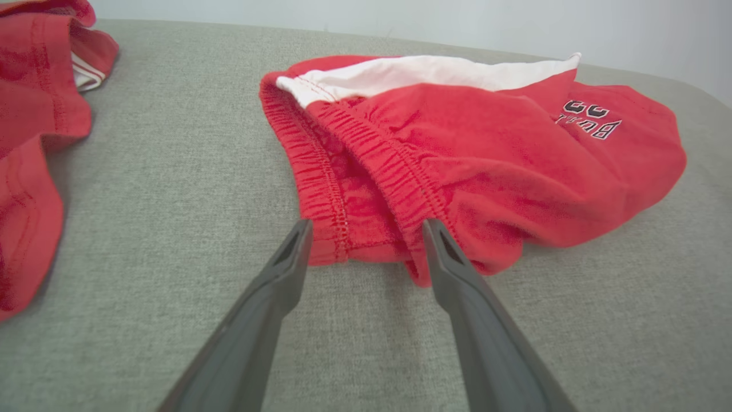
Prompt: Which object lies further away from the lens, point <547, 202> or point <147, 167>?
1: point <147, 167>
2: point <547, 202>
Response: 1

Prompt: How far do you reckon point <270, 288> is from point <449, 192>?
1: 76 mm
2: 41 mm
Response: 1

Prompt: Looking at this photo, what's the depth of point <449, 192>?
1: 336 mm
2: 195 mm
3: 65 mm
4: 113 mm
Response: 4

